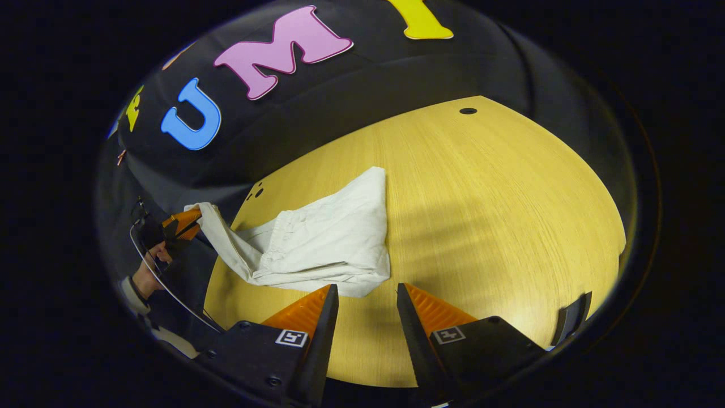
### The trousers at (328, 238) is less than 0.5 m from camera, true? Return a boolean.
true

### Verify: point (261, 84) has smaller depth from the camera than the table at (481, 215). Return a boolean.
false

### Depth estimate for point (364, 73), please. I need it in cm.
about 42.7 cm

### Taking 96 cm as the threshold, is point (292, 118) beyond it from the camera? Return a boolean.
false

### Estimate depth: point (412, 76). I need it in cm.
about 43.4 cm

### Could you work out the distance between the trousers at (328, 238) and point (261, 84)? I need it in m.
about 0.608 m

